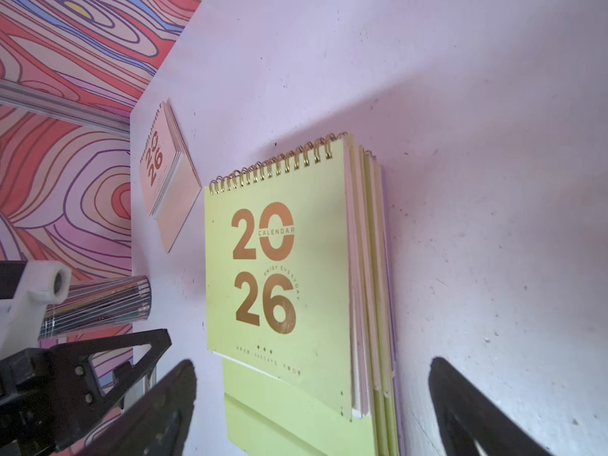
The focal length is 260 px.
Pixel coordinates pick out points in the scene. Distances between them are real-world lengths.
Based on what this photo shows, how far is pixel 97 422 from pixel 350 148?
268mm

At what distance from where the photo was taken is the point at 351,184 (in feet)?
0.48

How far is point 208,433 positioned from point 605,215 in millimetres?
450

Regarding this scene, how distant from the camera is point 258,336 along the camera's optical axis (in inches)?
7.37

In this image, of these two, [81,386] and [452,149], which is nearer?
[452,149]

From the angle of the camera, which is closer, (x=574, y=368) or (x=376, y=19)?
(x=574, y=368)

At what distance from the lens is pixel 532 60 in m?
0.14

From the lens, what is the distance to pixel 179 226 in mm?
437

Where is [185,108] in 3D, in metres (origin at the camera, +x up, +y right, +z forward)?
(0.191, -0.202, 0.448)

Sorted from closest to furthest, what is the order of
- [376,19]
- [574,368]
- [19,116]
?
[574,368] → [376,19] → [19,116]

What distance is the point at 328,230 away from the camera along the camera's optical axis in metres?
0.15

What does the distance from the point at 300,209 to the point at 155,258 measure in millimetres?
457

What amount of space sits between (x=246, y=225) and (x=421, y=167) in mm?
136

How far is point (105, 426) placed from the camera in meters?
0.31

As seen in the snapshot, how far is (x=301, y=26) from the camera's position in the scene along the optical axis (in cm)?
26.0

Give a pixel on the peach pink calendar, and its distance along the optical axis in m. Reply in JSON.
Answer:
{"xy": [163, 178], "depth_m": 0.453}

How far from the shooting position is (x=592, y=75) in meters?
0.12

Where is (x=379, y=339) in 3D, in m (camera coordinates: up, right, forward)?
(-0.062, 0.045, 0.150)
